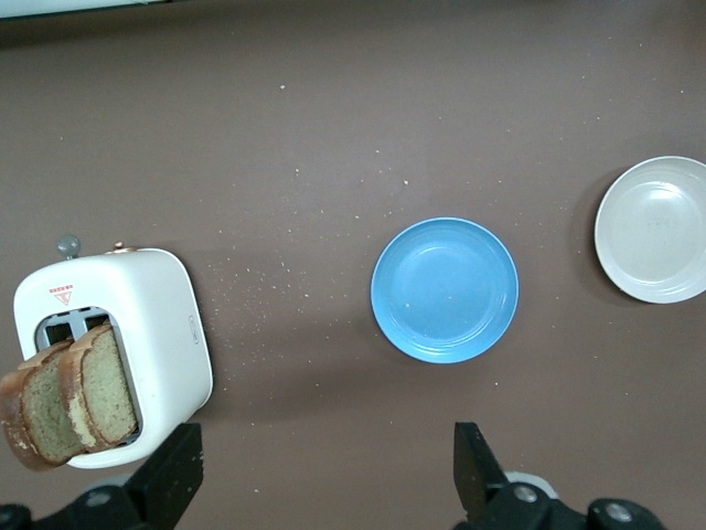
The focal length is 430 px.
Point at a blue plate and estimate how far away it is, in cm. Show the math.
Location: (445, 289)
Opposite edges: (372, 290), (517, 290)
Apparent size = 517 − 372 = 145 px
Physical size ≈ 19.5 cm
Depth = focal length × physical size ÷ apparent size = 430 × 19.5 ÷ 145 = 57.8 cm
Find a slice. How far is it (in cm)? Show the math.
Location: (96, 398)
Opposite edges: (80, 338), (110, 446)
Apparent size = √((110 − 80)² + (446 − 338)²) = 112 px
Physical size ≈ 10.3 cm
Depth = focal length × physical size ÷ apparent size = 430 × 10.3 ÷ 112 = 39.5 cm
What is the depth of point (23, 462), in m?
0.374
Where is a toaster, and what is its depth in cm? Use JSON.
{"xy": [138, 287], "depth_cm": 44.9}
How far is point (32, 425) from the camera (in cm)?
37.2
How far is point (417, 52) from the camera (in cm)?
56.4
